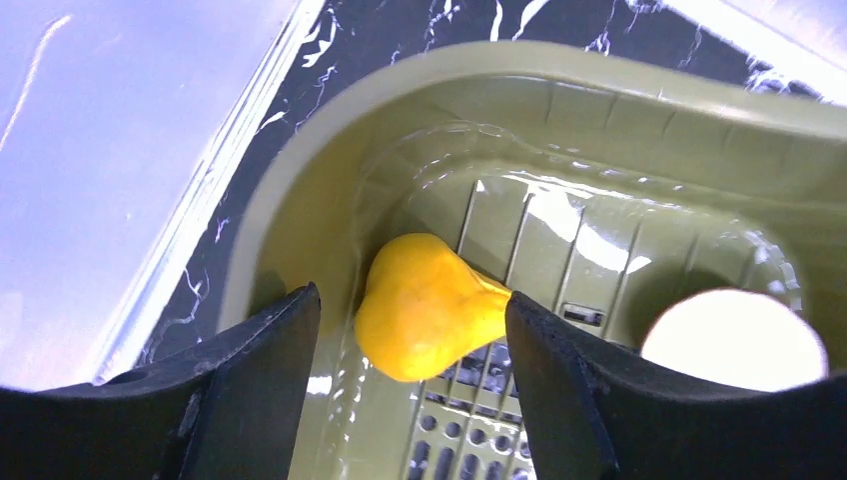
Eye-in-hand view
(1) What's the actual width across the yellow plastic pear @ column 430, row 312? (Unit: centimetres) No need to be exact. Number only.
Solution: 6
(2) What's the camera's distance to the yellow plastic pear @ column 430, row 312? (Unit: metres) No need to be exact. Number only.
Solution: 0.20
